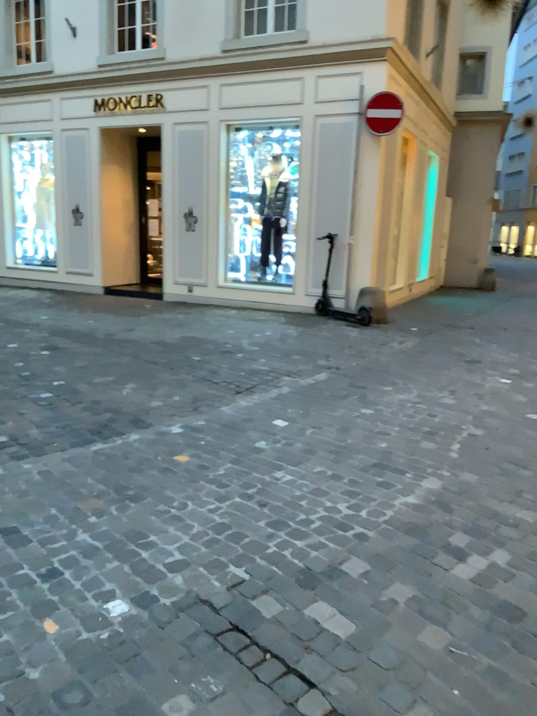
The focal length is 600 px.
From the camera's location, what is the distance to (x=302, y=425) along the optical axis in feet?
13.2

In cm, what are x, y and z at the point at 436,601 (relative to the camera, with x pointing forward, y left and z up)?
(215, -61, -90)

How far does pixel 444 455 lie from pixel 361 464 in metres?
0.53

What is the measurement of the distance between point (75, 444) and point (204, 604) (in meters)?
1.81

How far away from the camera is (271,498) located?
291cm

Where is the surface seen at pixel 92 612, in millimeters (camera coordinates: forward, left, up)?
(2021, 592, -887)

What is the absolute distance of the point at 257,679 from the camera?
1753mm

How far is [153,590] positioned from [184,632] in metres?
0.26

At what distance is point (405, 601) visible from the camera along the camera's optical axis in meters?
2.14

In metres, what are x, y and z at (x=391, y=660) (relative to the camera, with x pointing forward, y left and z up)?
(1.87, -0.39, -0.97)

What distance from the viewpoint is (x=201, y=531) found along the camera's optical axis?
257 centimetres

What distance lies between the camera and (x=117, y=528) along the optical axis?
258 centimetres

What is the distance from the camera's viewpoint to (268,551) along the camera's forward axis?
242 cm

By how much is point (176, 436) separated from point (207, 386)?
47.4 inches

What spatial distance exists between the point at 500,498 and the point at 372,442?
0.92m

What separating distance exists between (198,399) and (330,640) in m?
2.79

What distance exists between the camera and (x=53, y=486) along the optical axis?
119 inches

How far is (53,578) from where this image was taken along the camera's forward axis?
7.23 ft
